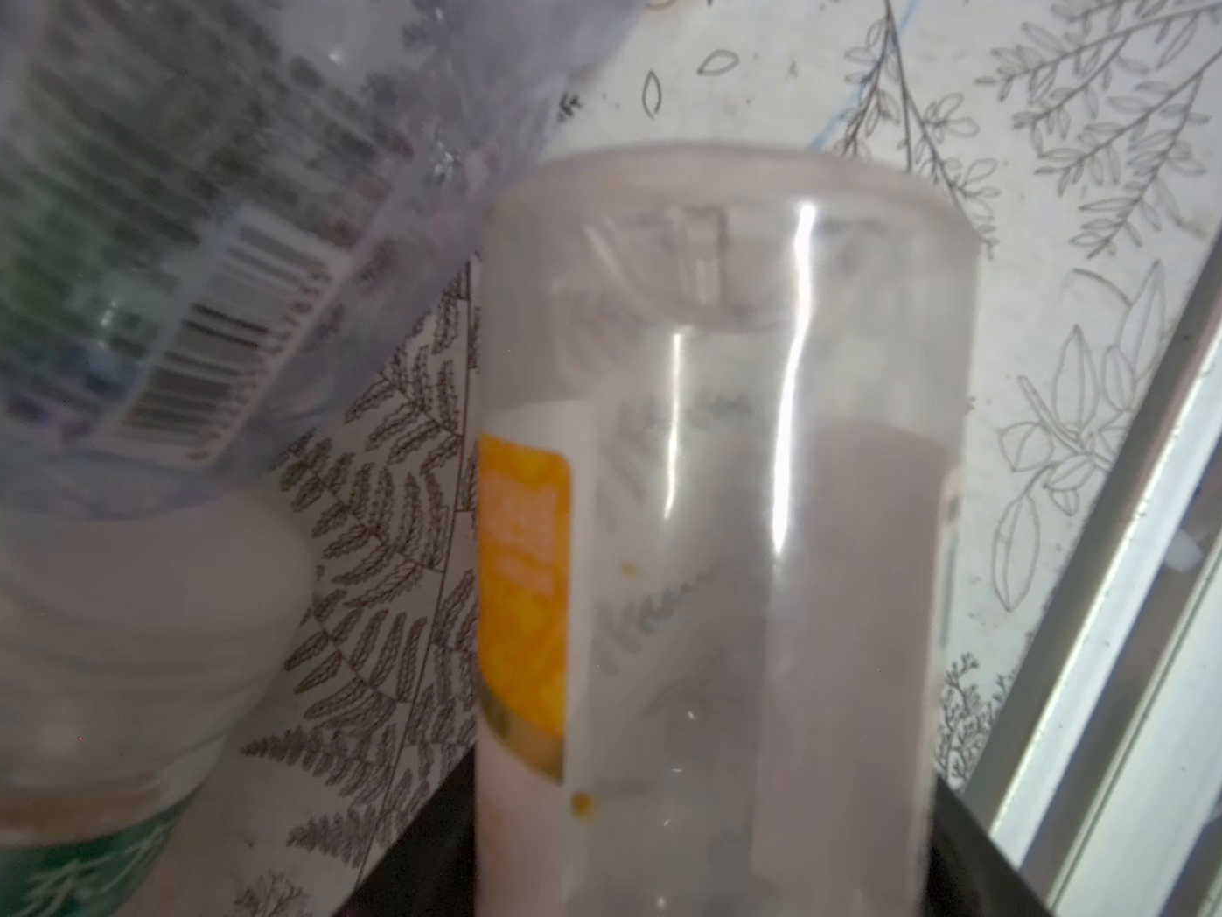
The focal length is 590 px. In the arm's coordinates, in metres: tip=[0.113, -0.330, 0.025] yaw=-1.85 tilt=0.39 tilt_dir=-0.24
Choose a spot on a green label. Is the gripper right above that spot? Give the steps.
Green label: pixel (64, 882)
Going straight down, the gripper lands at: (692, 694)
Offset right in the image ~ -0.080 m
Offset up in the image ~ -0.002 m
Image right, in the arm's axes = (cos(yaw), sin(yaw)) = (cos(-1.85), sin(-1.85)) = (-0.276, -0.961)
Image up, in the arm's axes = (-sin(yaw), cos(yaw)) = (0.961, -0.276)
Move = offset right * image right + offset up * image up = -0.080 * (-0.276, -0.961) + (-0.002) * (0.961, -0.276) = (0.020, 0.077) m
Goal = tip + move = (0.113, -0.330) + (0.020, 0.077) = (0.133, -0.253) m
Distance to move = sqrt(0.020**2 + 0.077**2) = 0.080 m
Lined up (within 0.02 m)? 0.080 >= 0.02, so no
